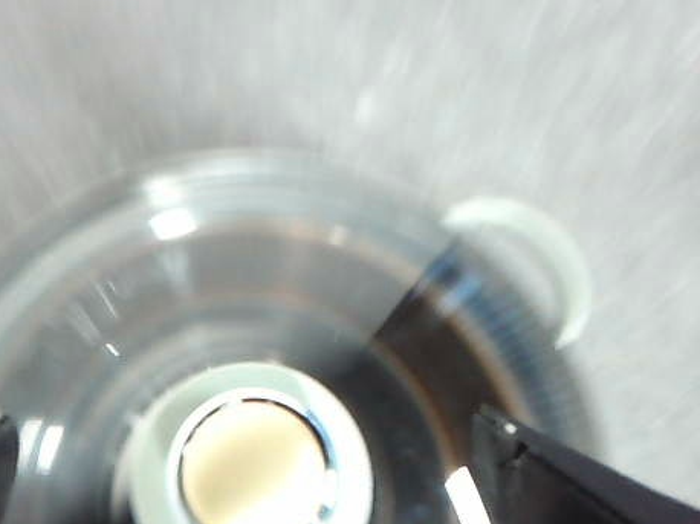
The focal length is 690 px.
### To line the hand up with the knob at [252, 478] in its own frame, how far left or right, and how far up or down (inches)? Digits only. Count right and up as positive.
[0.1, -1.6]

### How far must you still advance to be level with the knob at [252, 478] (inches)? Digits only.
1.7

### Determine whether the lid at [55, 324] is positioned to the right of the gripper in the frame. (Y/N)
N

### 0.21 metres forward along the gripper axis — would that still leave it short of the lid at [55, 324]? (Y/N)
N

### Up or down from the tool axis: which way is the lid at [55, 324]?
down

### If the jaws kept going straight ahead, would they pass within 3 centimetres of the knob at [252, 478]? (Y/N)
N

